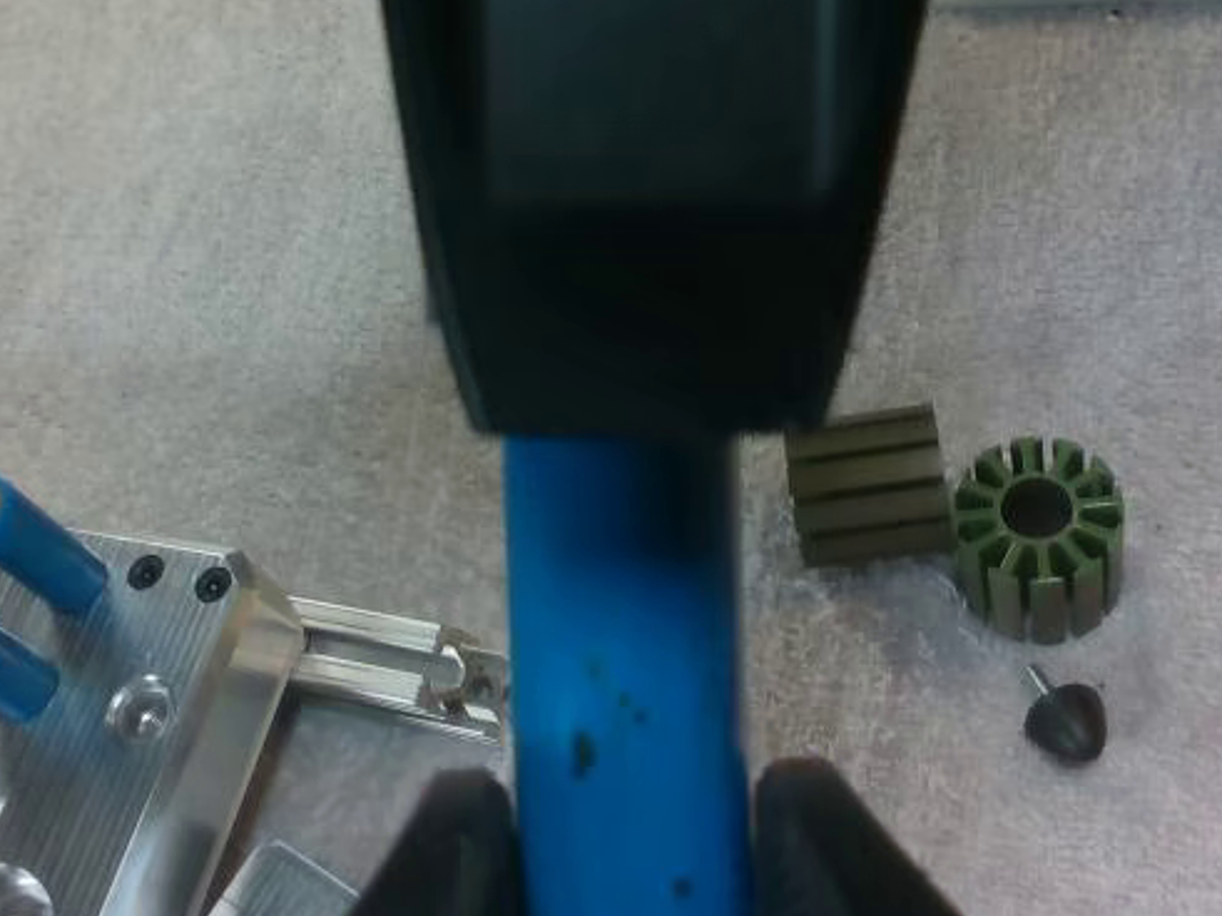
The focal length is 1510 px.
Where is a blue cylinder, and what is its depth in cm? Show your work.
Location: (620, 526)
Edge pixels: (516, 716), (740, 707)
Span in the image = √((740 − 516)² + (716 − 707)²) = 224 px
Physical span ≈ 1.4 cm
Distance from the camera = focal length × physical span / span in the image = 1510 × 1.4 / 224 = 9.4 cm
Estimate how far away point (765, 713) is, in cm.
40.9
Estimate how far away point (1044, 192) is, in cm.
46.6
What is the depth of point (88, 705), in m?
0.400
